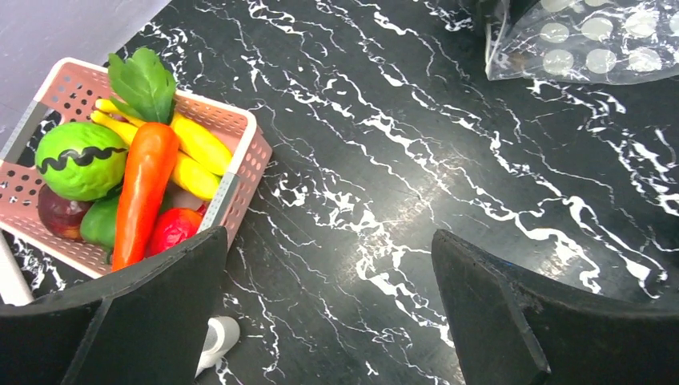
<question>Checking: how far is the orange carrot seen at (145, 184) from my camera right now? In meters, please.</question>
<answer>around 0.34m</answer>
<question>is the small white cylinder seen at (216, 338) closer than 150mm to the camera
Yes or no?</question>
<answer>no</answer>
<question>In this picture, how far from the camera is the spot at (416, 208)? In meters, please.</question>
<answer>around 0.37m</answer>
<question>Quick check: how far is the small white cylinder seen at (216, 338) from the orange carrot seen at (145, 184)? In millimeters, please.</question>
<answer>around 165mm</answer>
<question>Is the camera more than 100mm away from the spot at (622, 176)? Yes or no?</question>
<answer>yes</answer>
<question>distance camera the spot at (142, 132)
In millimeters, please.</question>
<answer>around 350mm</answer>
